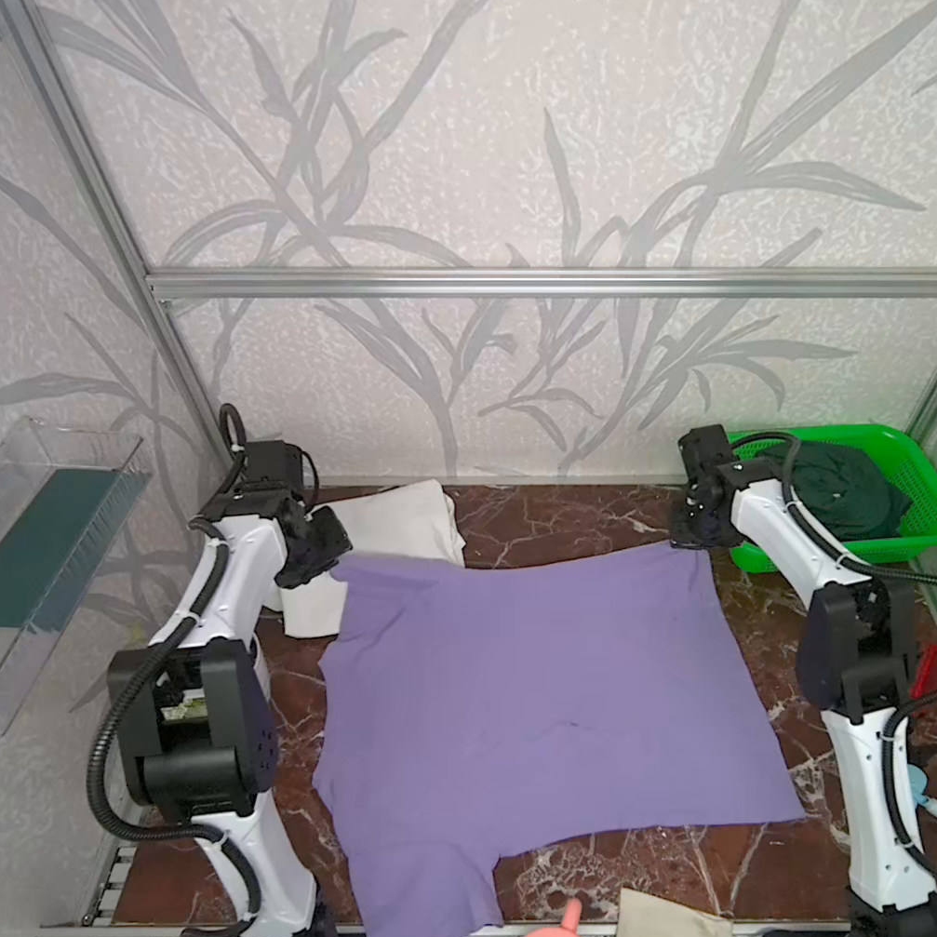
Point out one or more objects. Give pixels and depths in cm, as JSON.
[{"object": "purple t shirt", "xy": [463, 726], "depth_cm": 92.3}]
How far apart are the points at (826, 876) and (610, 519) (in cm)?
61.5
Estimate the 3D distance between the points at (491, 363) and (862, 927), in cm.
88.4
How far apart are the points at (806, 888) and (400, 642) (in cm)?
62.4
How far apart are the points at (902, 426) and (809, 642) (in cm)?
73.4
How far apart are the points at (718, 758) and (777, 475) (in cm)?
38.8
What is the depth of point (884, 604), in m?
0.660
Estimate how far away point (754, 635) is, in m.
1.037
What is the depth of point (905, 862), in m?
0.650
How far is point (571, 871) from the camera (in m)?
0.821
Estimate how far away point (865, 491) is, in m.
1.159
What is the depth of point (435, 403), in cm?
116.0
